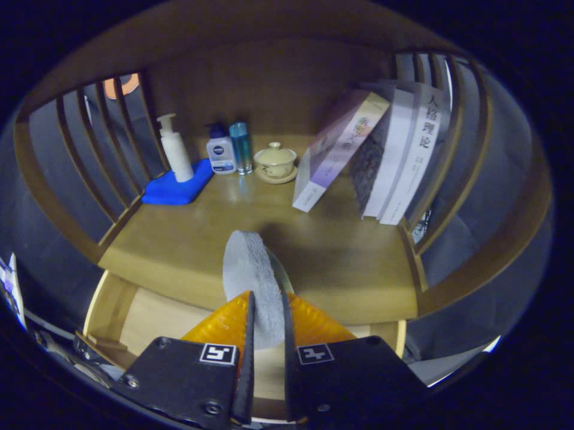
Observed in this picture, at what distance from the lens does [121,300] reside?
0.241m

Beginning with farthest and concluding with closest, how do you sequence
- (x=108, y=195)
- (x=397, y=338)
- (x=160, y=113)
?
(x=160, y=113) > (x=108, y=195) > (x=397, y=338)

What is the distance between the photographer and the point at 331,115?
296 mm

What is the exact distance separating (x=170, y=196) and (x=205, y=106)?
9.33 inches

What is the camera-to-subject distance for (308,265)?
246mm

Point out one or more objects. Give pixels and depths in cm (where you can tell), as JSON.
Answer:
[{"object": "lidded tea cup", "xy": [275, 161], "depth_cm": 34.9}, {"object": "open drawer", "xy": [153, 316], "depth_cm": 25.8}, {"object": "round grey disc", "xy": [250, 279]}, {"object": "small lotion bottle", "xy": [220, 152], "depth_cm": 37.5}, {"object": "white pump bottle", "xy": [175, 149], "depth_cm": 32.9}, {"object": "wooden countertop", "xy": [335, 263], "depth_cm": 24.8}]

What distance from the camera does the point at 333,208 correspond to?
13.15 inches

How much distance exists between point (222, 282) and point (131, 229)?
9.53 inches

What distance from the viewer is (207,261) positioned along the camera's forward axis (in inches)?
9.77

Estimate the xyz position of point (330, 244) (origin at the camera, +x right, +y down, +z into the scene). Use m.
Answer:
(0.064, 0.049, 0.273)

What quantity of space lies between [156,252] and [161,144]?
0.325 meters

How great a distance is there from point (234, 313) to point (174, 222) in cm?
27.2

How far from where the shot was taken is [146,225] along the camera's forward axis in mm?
297

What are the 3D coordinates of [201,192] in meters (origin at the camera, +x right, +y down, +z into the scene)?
(-0.179, -0.055, 0.374)

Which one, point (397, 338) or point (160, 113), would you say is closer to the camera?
point (397, 338)

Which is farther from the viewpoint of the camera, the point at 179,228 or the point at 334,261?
the point at 179,228

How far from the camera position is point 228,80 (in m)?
0.270

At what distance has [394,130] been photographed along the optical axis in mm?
188
